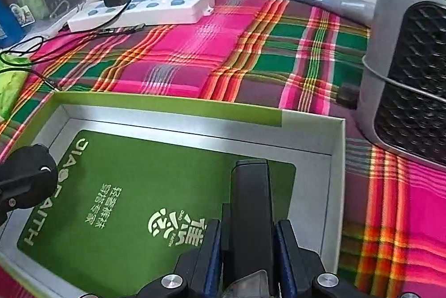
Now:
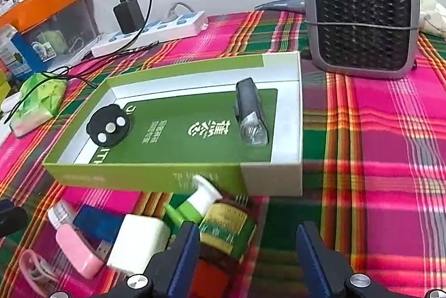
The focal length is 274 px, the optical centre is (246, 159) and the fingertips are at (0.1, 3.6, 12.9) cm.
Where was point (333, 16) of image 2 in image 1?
[419, 78]
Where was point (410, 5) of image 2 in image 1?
out of view
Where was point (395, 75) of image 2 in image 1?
out of view
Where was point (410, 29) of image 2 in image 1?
out of view
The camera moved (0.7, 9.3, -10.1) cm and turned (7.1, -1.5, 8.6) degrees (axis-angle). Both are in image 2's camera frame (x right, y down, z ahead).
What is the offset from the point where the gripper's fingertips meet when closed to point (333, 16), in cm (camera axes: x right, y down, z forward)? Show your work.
In image 1: (419, 78)
Lens distortion: large, but it mostly cancels out here
Corrected for the turn = (419, 78) rotated by (-7.1, 1.5, -8.6) degrees = (412, 88)
Disparity in x = 412 - 333 = 79 px
Pixels from centre = 412 - 246 = 166 px
Depth = (focal length × move right - pixels from centre × move ahead) / disparity = (274 × 0.7 - 166 × (-10.1)) / 79 = (191.8 - (-1676.6)) / 79 = 1868.4 / 79 = 23.7 cm
Right of the camera ≈ 8.7 cm
Down from the camera ≈ -14.3 cm
From the fingertips = (right, down, depth) - fingertips = (8.7, -14.3, 23.7) - (0.1, 3.6, 12.9) = (8.6, -17.9, 10.8) cm
Between the fingers? no
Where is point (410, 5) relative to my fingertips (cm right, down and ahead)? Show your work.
In image 1: out of view, so can't triangulate
Depth ≈ 18.9 cm
Right of the camera ≈ 15.1 cm
Down from the camera ≈ -14.2 cm
From the fingertips = (right, down, depth) - fingertips = (15.1, -14.2, 18.9) - (0.1, 3.6, 12.9) = (15.0, -17.8, 6.0) cm
Between the fingers? no
